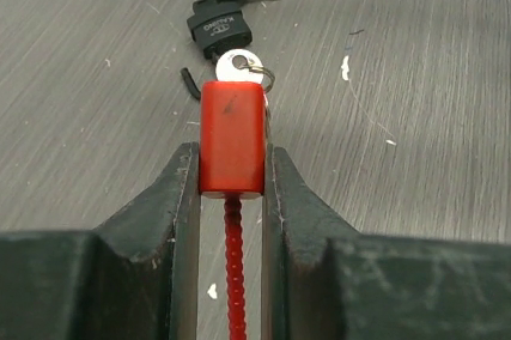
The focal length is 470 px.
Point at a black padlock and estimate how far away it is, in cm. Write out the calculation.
Position in the image: (219, 29)
Edge pixels: (191, 33), (241, 16)
Span in pixels = √((241 - 191)² + (33 - 16)²) = 53 px
True span ≈ 5.4 cm
Depth = focal length × true span / span in pixels = 470 × 5.4 / 53 = 47.9 cm
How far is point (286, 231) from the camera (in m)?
0.082
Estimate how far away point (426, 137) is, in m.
0.387
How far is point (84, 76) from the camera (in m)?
0.496
